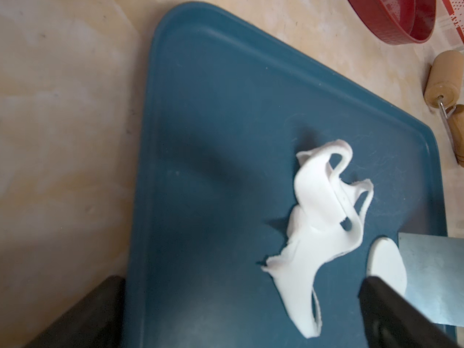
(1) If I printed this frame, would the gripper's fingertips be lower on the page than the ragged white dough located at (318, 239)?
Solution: Yes.
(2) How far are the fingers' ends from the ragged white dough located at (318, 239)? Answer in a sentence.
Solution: The Euclidean distance from the gripper fingertips to the ragged white dough located at (318, 239) is 8.0 centimetres.
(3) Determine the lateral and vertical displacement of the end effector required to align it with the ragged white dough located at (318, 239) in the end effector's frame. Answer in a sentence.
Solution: The alignment correction needed for the ragged white dough located at (318, 239) in gripper coordinates is 5.0 centimetres right and 3.0 centimetres down.
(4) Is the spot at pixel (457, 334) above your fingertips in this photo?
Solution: No.
